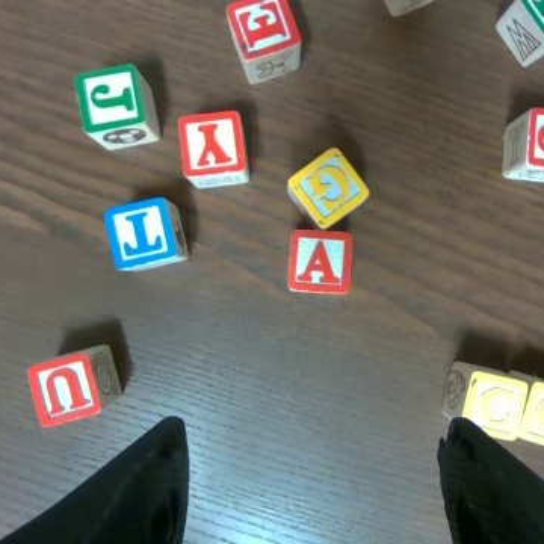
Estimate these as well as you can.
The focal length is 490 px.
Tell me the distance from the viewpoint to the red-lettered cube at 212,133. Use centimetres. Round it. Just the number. 24
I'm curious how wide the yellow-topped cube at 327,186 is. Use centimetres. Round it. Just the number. 3
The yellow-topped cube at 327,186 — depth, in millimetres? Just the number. 241
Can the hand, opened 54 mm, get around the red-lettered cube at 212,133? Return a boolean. true
